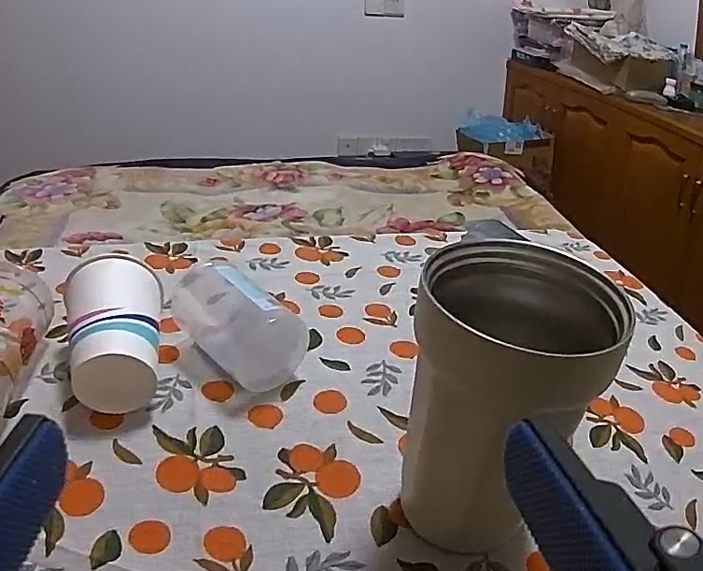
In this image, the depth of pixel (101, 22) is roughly 1.89 m.
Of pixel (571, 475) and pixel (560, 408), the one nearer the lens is pixel (571, 475).
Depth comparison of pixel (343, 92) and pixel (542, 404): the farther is pixel (343, 92).
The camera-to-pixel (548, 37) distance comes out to 2.10 m.
